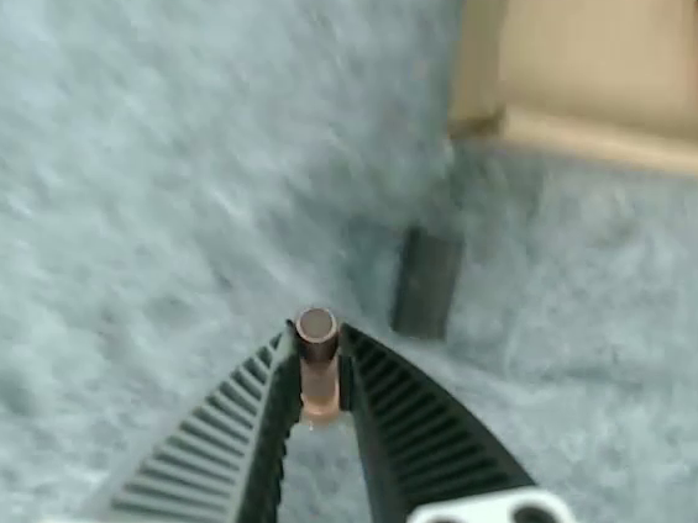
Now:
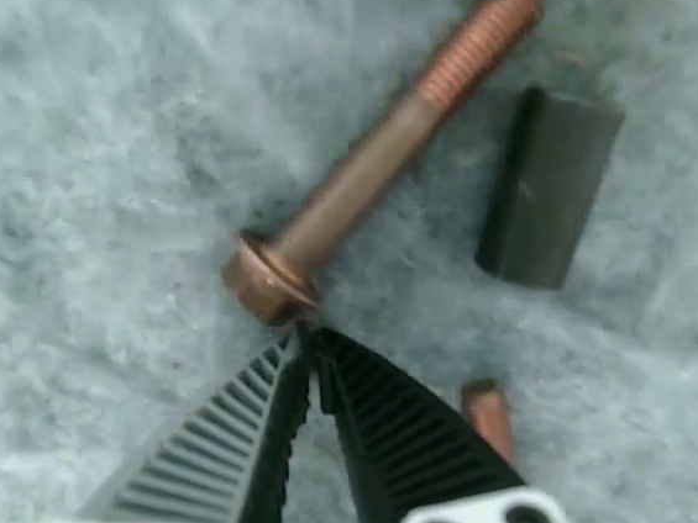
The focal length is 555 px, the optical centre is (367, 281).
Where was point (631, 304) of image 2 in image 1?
[494, 353]
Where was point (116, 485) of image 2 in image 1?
on the gripper
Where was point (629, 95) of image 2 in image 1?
[473, 228]
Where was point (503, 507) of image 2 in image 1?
on the gripper
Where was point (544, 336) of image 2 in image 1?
[441, 376]
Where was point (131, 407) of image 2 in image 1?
hidden
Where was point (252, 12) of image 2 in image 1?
[256, 192]
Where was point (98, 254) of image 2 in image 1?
[160, 332]
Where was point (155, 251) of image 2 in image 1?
[195, 328]
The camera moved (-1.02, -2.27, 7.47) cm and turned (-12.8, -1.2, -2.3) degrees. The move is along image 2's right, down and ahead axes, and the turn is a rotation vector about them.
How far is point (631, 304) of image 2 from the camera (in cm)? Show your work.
Same point in image 1: (494, 353)
Lens distortion: small
With the camera's turn undone = (494, 353) rotated by (12.8, 1.2, 2.3) degrees = (505, 234)
Disparity in x = 505 − 631 = -126 px
Pixels from centre = 505 − 367 = 138 px
Depth = (focal length × move right − pixels from centre × move ahead) ÷ disparity = (555 × (-1.02) − 138 × 7.47) ÷ (-126) = (-566.1 − 1030.86) ÷ (-126) = -1596.96 ÷ (-126) = 12.7 cm
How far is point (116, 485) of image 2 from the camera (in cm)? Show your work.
Same point in image 1: it moves with the camera, so can't triangulate
Depth ≈ 8.4 cm
